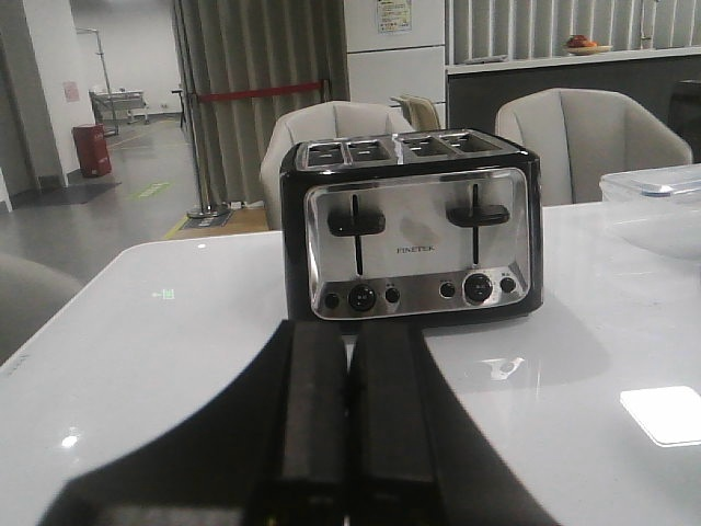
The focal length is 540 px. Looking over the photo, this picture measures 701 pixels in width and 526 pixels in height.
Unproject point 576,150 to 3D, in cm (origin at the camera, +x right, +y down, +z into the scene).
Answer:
(57.5, -22.4, 138.0)

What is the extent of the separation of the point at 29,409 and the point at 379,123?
119.1 centimetres

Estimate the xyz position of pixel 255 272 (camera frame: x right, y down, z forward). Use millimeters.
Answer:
(-133, 47, 747)

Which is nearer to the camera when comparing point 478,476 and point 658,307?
point 478,476

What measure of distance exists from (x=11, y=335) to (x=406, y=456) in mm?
721

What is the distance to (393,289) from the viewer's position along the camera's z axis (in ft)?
1.723

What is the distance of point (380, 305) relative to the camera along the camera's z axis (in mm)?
524

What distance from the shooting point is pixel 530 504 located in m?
0.065

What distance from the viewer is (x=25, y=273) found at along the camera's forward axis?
27.59 inches

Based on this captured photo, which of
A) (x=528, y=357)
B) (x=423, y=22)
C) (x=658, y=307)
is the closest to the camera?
(x=528, y=357)

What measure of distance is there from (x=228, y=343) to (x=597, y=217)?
0.617 m

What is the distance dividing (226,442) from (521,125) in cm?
138.1

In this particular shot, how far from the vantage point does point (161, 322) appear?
62.0 centimetres

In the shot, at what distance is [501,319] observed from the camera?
0.541m

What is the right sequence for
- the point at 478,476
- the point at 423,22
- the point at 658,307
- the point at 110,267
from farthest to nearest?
the point at 423,22, the point at 110,267, the point at 658,307, the point at 478,476

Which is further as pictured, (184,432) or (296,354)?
(296,354)

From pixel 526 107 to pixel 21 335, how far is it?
1174 mm

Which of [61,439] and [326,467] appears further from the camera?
[61,439]

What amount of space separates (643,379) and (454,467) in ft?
1.461

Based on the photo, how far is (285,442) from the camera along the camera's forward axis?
0.254 feet

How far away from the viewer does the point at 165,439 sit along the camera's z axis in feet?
0.234

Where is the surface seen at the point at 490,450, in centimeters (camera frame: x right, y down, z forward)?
(2.0, 3.0, 7.6)

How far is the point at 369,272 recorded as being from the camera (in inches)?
20.63
